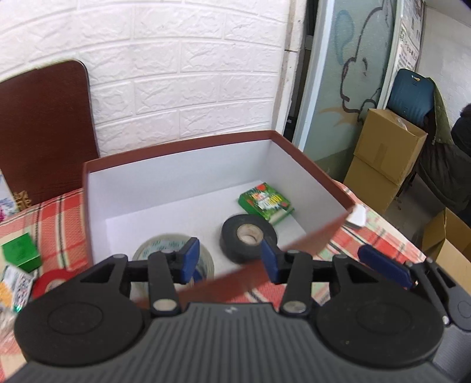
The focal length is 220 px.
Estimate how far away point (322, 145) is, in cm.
86.1
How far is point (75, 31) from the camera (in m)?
0.217
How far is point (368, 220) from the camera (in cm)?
34.9
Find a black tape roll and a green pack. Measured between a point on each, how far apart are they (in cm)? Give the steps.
Black tape roll: at (248, 238), depth ≈ 28.4 cm
Green pack: at (266, 204), depth ≈ 33.4 cm
Gap in the image plane ≈ 5.2 cm
Depth gap = 33.4 − 28.4 = 5.0 cm
Total distance = √(gap in the image plane² + depth gap²) = √(5.2² + 5.0²) = 7.2 cm
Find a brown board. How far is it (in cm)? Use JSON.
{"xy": [44, 133], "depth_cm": 26.1}
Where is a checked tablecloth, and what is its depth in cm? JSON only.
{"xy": [53, 218], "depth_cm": 27.6}
